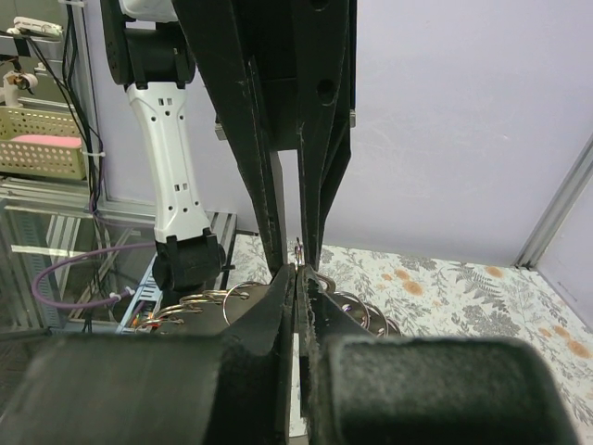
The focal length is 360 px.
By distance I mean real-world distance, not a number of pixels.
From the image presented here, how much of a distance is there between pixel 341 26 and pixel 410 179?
2.280ft

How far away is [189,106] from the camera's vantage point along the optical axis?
2.268ft

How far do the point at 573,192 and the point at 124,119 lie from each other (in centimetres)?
95.0

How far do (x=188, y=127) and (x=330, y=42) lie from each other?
64.0cm

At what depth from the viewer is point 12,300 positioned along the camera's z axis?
0.567 meters

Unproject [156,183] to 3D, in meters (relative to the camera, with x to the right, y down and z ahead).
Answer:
(-0.180, -0.055, 0.454)

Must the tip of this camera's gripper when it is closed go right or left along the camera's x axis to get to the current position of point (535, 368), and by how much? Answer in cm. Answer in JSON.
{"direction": "right", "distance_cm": 2.2}

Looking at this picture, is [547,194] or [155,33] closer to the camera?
[155,33]

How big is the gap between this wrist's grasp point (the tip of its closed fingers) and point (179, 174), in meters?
0.354

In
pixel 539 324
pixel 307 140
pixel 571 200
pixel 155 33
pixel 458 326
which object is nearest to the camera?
pixel 307 140

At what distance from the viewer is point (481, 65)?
66.4 cm

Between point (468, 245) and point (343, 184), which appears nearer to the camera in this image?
point (343, 184)

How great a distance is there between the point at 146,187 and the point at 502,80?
2.444 ft

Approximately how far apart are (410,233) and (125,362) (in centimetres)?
86.9

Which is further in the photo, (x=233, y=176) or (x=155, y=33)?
(x=233, y=176)

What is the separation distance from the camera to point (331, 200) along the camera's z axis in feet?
0.636

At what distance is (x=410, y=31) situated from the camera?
632mm

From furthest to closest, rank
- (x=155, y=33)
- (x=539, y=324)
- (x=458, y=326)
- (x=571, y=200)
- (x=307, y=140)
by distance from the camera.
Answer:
(x=571, y=200) → (x=539, y=324) → (x=458, y=326) → (x=155, y=33) → (x=307, y=140)

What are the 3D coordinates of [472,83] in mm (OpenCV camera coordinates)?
(326, -270, 681)

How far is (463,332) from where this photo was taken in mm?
629

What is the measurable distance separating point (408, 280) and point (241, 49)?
0.667 m

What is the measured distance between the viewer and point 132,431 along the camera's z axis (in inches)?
1.16

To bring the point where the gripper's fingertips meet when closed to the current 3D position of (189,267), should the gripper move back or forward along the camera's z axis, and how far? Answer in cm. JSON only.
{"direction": "forward", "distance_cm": 32.3}

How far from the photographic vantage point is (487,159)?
0.763 metres

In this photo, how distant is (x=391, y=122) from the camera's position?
718mm

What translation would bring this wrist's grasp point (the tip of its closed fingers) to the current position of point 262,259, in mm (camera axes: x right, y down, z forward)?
(-72, 45, 561)

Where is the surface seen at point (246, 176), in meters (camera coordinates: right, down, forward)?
(-0.023, -0.021, 0.156)
